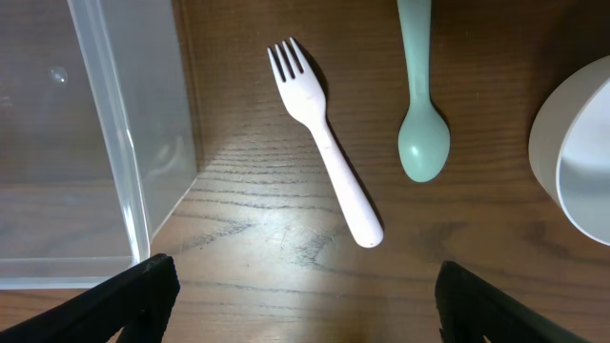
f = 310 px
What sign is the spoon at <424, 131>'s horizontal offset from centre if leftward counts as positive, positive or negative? negative
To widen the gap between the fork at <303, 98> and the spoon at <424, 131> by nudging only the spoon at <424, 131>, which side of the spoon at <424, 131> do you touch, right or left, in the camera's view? left
